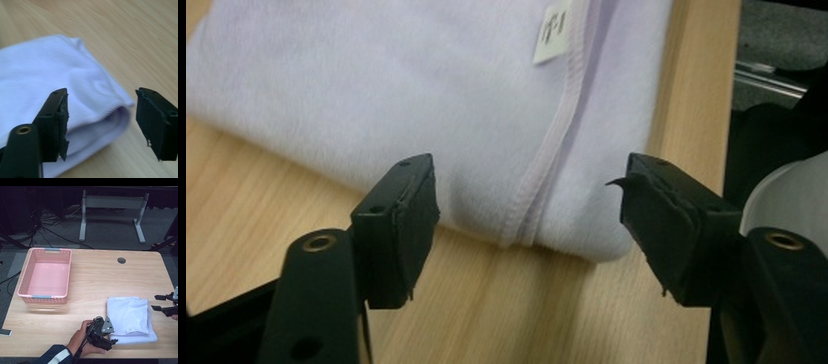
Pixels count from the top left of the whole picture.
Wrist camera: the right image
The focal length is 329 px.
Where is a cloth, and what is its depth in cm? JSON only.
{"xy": [436, 105], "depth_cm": 11.3}
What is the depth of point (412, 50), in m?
0.124
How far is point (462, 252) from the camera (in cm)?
13.5
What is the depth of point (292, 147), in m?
0.112
